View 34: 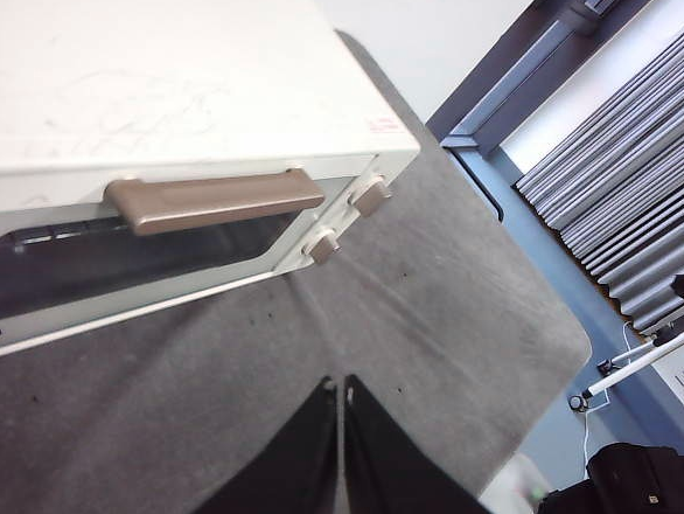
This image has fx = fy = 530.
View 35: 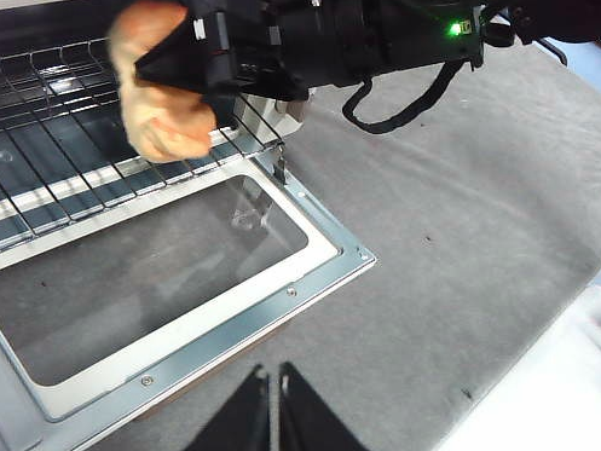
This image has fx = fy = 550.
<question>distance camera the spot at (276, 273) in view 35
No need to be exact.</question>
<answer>40 cm</answer>
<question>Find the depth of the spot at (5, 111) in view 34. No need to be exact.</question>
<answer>21 cm</answer>
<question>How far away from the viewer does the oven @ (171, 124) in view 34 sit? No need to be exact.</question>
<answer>27 cm</answer>
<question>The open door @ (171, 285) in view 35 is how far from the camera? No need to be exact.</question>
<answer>41 cm</answer>
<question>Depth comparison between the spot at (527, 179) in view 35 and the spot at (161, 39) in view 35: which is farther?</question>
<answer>The spot at (527, 179) in view 35</answer>
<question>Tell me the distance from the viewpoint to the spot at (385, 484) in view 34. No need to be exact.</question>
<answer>8 cm</answer>
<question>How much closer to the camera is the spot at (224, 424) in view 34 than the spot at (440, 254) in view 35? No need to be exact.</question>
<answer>11 cm</answer>
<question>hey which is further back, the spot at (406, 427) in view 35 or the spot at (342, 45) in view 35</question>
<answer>The spot at (406, 427) in view 35</answer>
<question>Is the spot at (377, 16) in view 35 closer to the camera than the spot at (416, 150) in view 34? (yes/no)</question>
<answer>Yes</answer>
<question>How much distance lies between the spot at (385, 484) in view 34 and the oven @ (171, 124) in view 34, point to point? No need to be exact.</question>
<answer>24 cm</answer>
